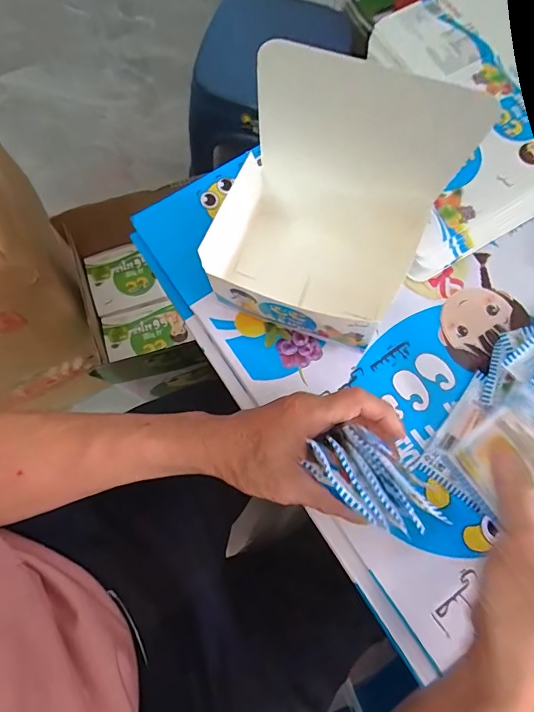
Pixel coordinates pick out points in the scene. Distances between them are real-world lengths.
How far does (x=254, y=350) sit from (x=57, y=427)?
0.566ft

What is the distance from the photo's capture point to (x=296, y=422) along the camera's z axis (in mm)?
295

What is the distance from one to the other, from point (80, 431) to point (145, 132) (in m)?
1.23

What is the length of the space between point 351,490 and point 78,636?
202 millimetres

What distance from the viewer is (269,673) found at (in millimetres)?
406

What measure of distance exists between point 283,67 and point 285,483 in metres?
0.27

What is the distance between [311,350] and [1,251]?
32.4cm

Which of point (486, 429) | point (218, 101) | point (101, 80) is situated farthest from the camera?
point (101, 80)

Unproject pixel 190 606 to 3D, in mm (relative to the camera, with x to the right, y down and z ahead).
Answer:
(-79, 259, 431)

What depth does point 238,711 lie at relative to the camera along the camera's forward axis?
1.269 feet

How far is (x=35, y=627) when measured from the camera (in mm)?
243

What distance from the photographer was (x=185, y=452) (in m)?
0.31

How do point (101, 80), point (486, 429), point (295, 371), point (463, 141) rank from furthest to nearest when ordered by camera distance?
point (101, 80)
point (295, 371)
point (486, 429)
point (463, 141)

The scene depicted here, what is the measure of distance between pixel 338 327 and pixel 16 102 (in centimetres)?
141.1

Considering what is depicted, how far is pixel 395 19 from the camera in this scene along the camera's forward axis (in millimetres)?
438

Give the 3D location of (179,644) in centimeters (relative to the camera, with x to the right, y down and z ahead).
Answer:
(-8.7, 28.6, 41.4)

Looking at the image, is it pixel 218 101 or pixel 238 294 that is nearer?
pixel 238 294

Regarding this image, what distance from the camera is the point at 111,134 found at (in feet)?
4.24

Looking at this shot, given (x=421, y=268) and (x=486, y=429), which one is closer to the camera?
(x=486, y=429)

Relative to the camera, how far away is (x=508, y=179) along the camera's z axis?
0.38 m

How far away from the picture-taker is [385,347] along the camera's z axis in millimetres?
387

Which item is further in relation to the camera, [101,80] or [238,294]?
[101,80]

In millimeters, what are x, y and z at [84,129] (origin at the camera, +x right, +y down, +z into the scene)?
(-563, -701, 1290)
